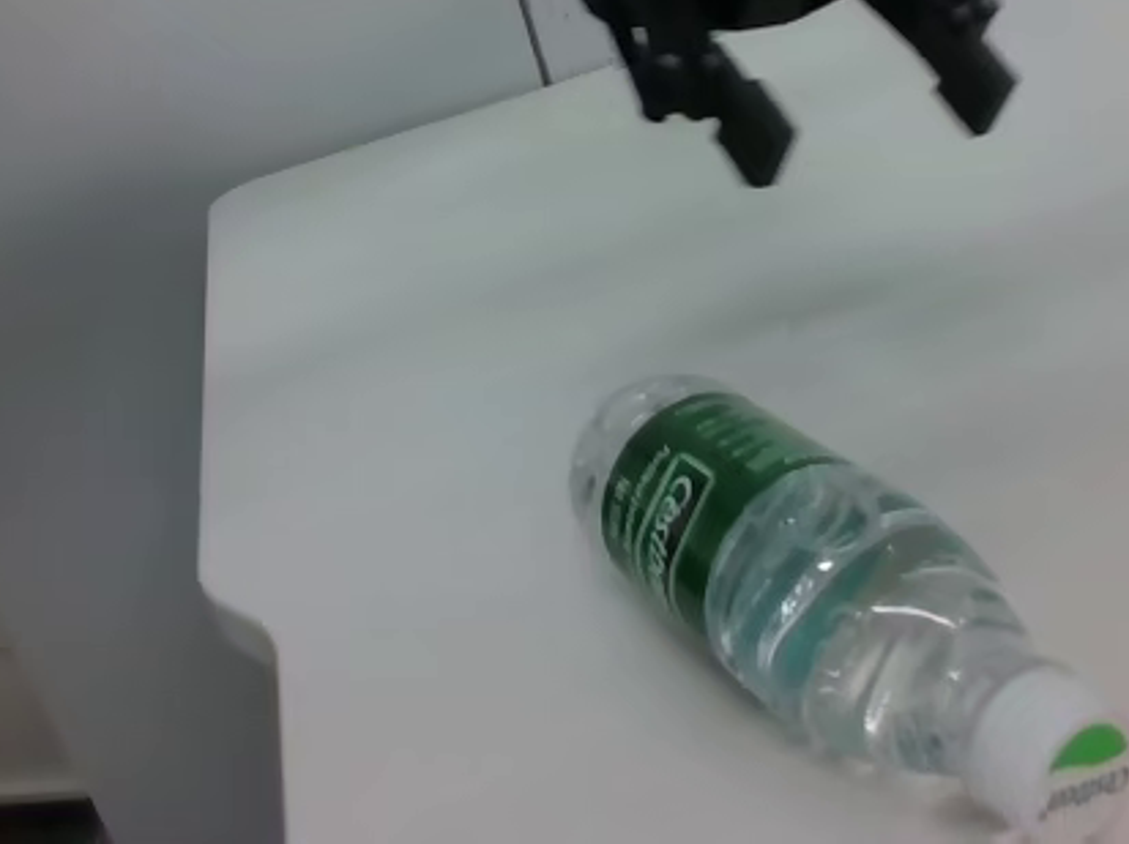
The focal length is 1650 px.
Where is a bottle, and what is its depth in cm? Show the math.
Location: (835, 596)
Opposite edges: (769, 709), (940, 521)
Span in the image = √((940 − 769)² + (709 − 521)²) = 254 px
True span ≈ 6.0 cm
Depth = focal length × true span / span in the image = 1650 × 6.0 / 254 = 39.0 cm
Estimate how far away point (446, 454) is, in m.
0.59
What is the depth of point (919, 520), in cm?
38.8
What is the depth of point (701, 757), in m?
0.41
